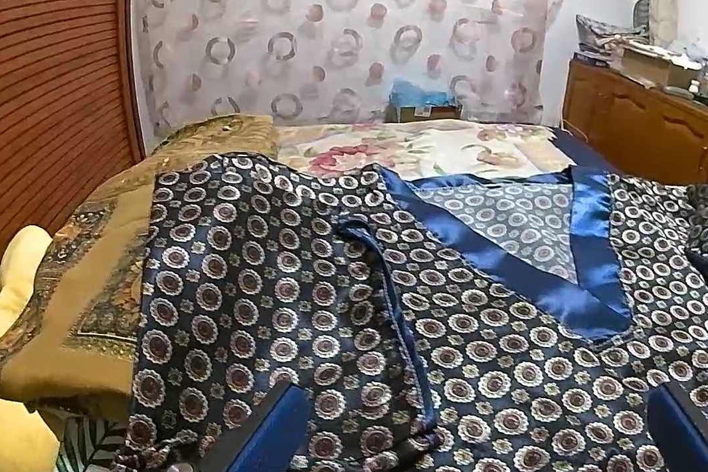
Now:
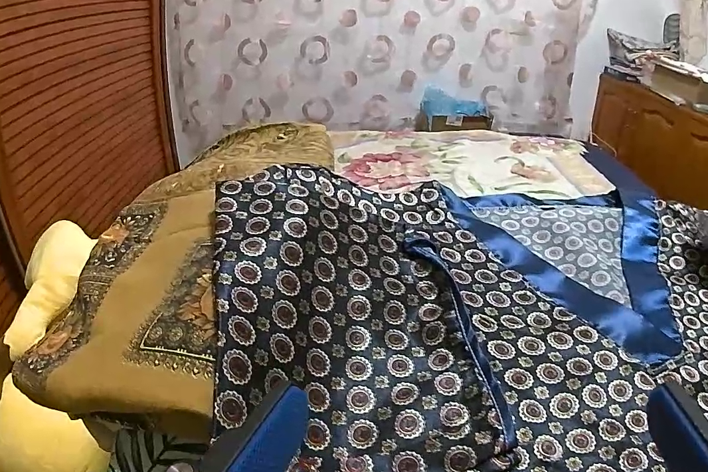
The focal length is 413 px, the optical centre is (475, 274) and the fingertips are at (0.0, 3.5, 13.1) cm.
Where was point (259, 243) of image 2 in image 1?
[188, 229]
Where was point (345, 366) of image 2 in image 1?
[270, 347]
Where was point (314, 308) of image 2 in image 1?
[241, 291]
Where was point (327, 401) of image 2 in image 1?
[250, 382]
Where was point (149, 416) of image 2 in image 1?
[86, 400]
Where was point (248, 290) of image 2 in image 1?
[174, 273]
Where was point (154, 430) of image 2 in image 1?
[95, 416]
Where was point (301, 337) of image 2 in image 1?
[225, 319]
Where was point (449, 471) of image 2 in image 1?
[365, 452]
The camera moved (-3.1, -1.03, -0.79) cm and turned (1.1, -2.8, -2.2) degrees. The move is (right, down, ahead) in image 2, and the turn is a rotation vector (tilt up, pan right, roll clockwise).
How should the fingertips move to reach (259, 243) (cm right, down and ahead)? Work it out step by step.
Same point in image 1: (188, 229)
Lens distortion: too large to triangulate
Estimated depth ≈ 20.7 cm
Right of the camera ≈ -12.1 cm
Down from the camera ≈ -1.7 cm
Offset = (right, down, depth) − fingertips = (-12.1, -1.7, 20.7) − (0.0, 3.5, 13.1) = (-12.1, -5.2, 7.6) cm
Between the fingers? no
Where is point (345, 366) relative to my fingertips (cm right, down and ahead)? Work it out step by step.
Same point in image 1: (270, 347)
Lens distortion: too large to triangulate
Estimated depth ≈ 20.8 cm
Right of the camera ≈ -6.9 cm
Down from the camera ≈ 4.9 cm
Offset = (right, down, depth) − fingertips = (-6.9, 4.9, 20.8) − (0.0, 3.5, 13.1) = (-6.9, 1.4, 7.7) cm
Between the fingers? no
